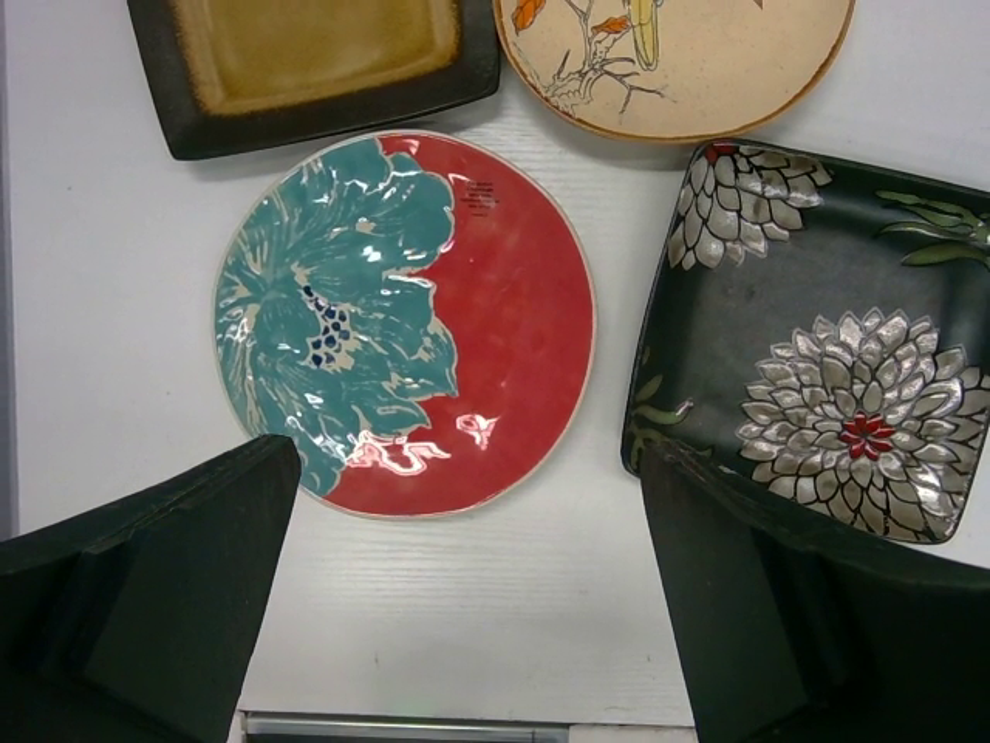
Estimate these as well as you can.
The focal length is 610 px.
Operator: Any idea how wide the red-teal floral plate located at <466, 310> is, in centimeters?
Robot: I'd put it at 21.1 centimeters.
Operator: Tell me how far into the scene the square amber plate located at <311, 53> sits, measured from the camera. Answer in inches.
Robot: It's roughly 13.5 inches from the lens.
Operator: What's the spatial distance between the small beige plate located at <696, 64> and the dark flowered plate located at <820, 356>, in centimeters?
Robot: I'd say 17.9 centimeters.
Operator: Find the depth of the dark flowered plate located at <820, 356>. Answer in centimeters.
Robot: 34.1 centimeters from the camera.
